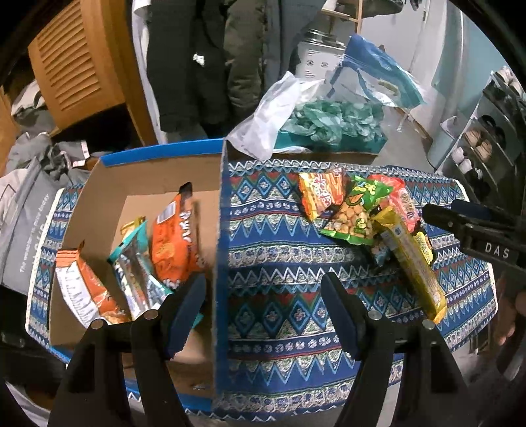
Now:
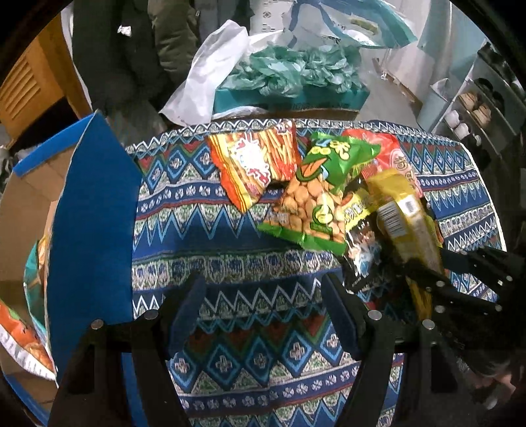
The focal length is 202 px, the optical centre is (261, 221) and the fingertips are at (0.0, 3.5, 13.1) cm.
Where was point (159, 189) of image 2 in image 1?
[251, 201]
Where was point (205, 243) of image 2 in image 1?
[289, 238]
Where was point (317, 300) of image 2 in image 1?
[352, 278]
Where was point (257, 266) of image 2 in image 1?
[319, 254]
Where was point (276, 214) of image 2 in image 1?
[333, 223]
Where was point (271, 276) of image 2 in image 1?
[327, 261]
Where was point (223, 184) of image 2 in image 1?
[302, 203]
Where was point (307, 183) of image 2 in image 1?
[353, 206]
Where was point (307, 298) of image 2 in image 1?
[347, 276]
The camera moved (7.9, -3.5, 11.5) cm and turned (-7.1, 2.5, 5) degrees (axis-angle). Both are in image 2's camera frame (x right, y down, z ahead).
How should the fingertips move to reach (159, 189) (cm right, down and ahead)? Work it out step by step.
Same point in image 1: (251, 201)
Lens distortion: too large to triangulate
Depth: about 20.1 cm
Right of the camera: about -11.3 cm
Down from the camera: about -3.5 cm
Offset = (right, down, depth) - fingertips = (-11.3, -3.5, 20.1) - (0.0, 3.5, 13.1) = (-11.3, -7.0, 7.0) cm
Between the fingers? no
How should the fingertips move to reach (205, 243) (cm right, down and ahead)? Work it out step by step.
Same point in image 1: (289, 238)
Lens distortion: small
With the camera's turn undone = (289, 238) rotated by (7.1, -2.5, -5) degrees = (280, 211)
Disparity in x = 280 - 205 = 75 px
Pixels from centre = 280 - 261 = 19 px
Depth = (focal length * move right - pixels from centre * move ahead) / disparity = (202 * 7.9 - 19 * 11.5) / 75 = (1595.8 - 218.5) / 75 = 1377.3 / 75 = 18.4 cm
Right of the camera: about -5.3 cm
Down from the camera: about 2.1 cm
Offset = (right, down, depth) - fingertips = (-5.3, 2.1, 18.4) - (0.0, 3.5, 13.1) = (-5.3, -1.4, 5.3) cm
Between the fingers? no
